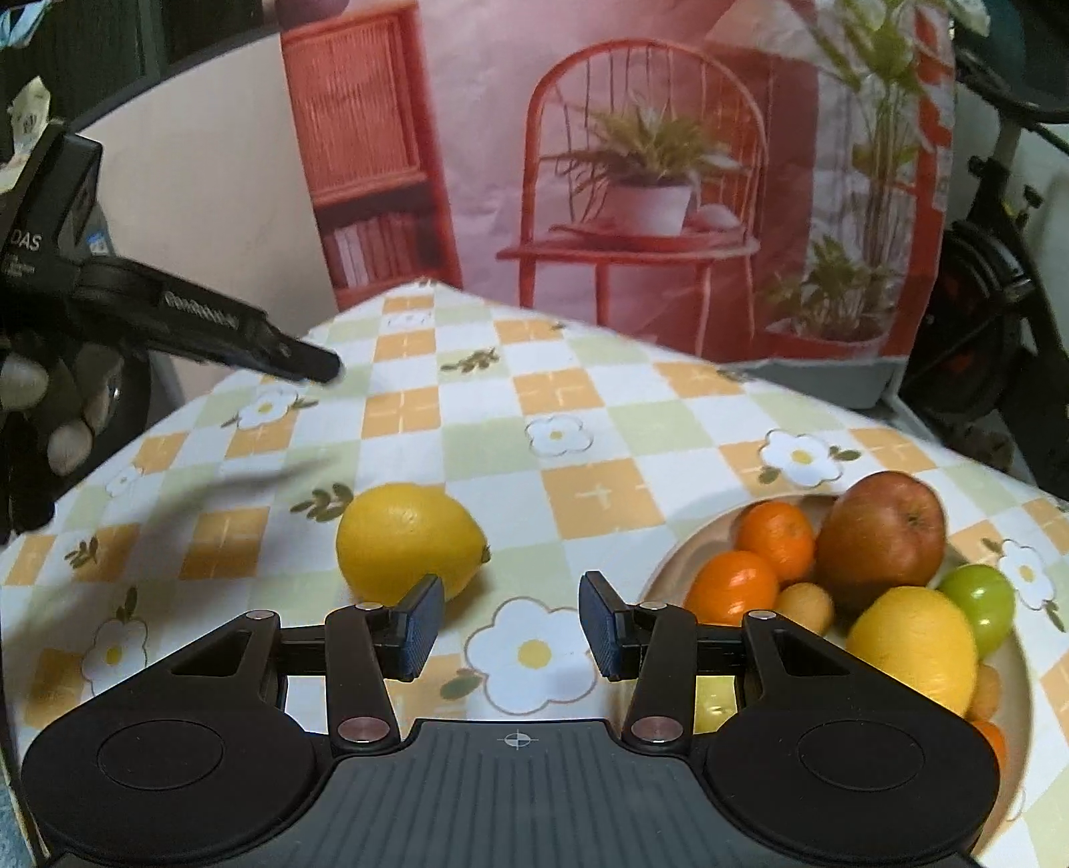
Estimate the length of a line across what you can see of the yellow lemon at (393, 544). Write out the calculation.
True size ≈ 6.3 cm
Edge pixels: (335, 550), (484, 535)
Apparent size = √((484 - 335)² + (550 - 535)²) = 150 px
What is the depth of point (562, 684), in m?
0.18
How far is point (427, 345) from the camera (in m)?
0.42
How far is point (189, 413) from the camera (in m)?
0.38
